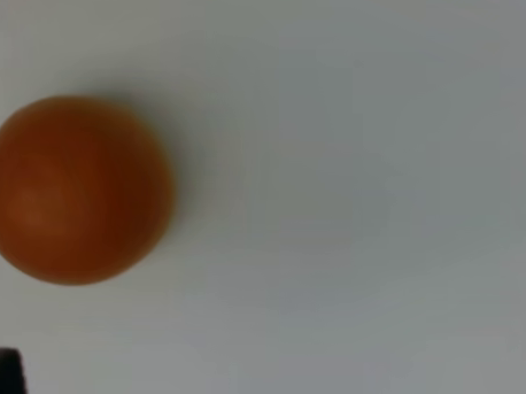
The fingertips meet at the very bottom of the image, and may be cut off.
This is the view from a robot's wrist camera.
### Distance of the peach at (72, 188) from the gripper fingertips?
13.2 cm

